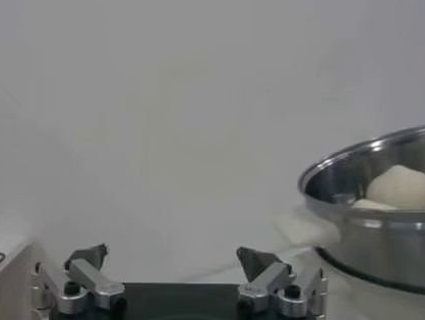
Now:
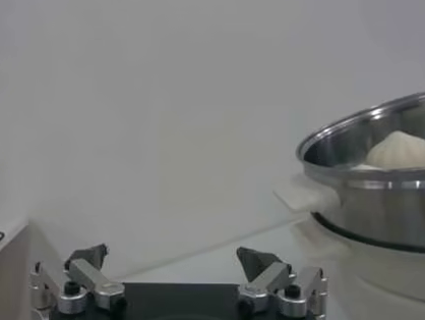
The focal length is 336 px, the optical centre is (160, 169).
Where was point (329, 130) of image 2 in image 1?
[330, 161]
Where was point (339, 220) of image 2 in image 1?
[340, 256]
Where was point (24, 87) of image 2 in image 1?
[30, 108]
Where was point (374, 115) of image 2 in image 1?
[374, 147]
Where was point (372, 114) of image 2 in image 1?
[372, 146]
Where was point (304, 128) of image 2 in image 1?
[305, 155]
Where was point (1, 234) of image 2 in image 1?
[2, 255]
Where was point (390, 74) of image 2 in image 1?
[390, 104]
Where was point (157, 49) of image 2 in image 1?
[161, 75]
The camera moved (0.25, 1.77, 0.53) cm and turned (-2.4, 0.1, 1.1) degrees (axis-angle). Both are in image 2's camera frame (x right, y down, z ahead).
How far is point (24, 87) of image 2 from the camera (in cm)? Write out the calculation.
In image 1: (30, 108)
Lens distortion: small
With the camera's turn undone = (30, 108) rotated by (2.4, -0.1, -1.1) degrees = (27, 96)
Parallax in y = 96 − 87 = 9 px, too small to triangulate
Depth by eye ≈ 66.5 cm
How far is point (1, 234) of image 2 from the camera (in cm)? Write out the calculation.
In image 1: (2, 255)
Lens distortion: small
With the camera's turn undone = (2, 255) rotated by (2.4, -0.1, -1.1) degrees = (4, 243)
Parallax in y = 243 − 234 = 9 px, too small to triangulate
Depth by eye ≈ 58.2 cm
